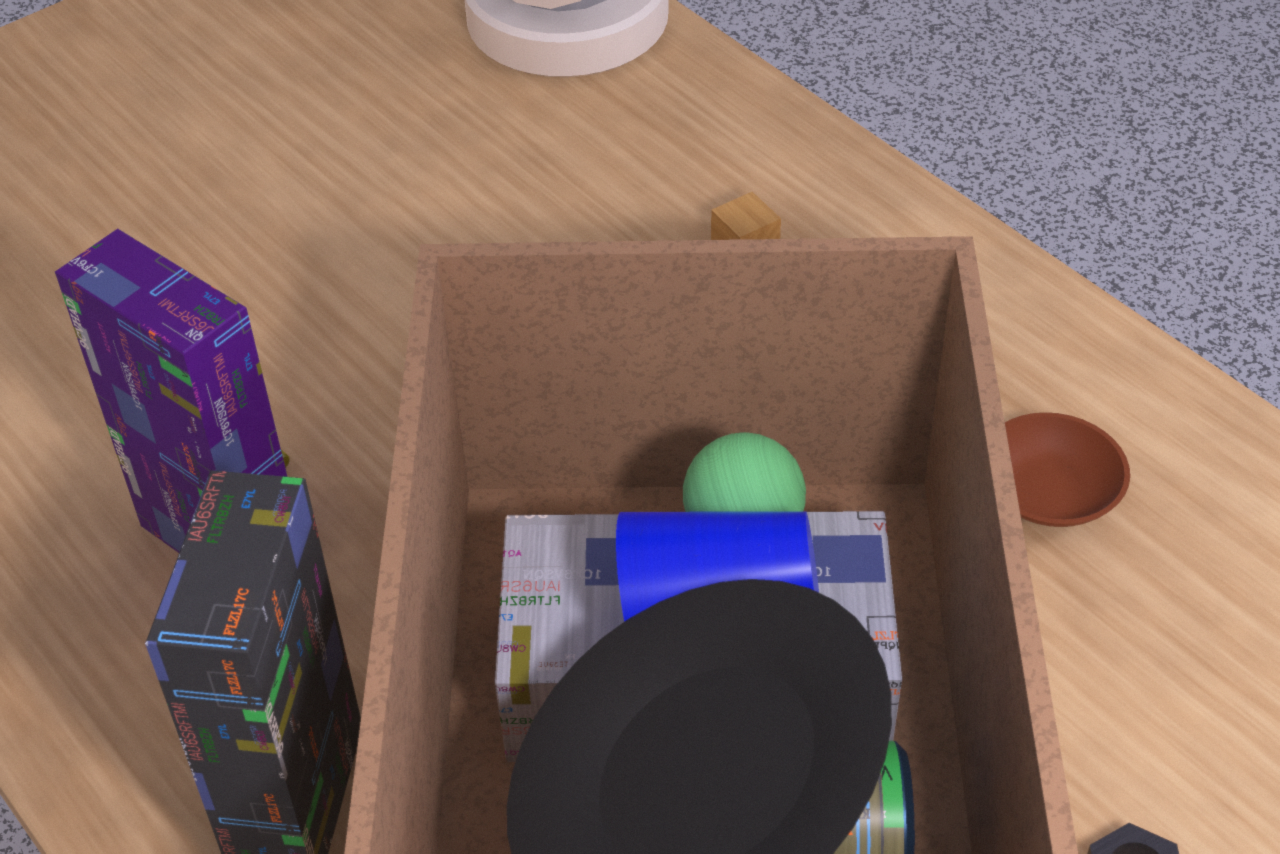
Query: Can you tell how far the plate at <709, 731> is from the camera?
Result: 757 mm
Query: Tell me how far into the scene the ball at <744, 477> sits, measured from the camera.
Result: 850 mm
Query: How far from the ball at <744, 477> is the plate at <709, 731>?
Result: 137 mm
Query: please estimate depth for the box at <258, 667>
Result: 737 mm
